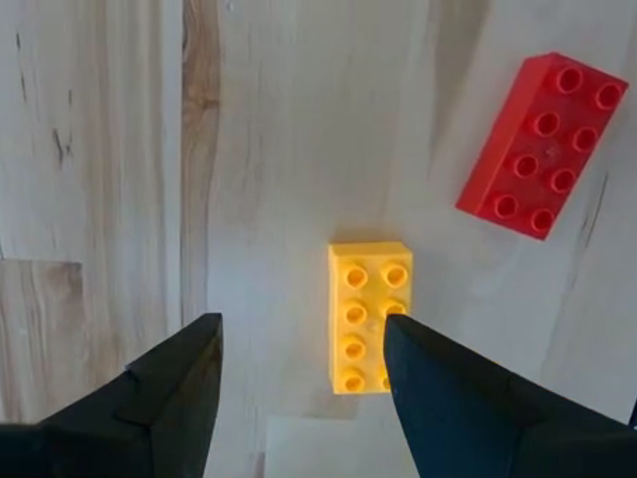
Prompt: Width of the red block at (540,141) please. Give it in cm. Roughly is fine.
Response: Approx. 4 cm

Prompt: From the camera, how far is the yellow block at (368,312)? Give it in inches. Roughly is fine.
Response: Approx. 7 in

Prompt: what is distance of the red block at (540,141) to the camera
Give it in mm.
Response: Approx. 168 mm

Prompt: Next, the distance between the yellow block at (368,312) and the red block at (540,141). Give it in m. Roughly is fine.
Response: Approx. 0.09 m

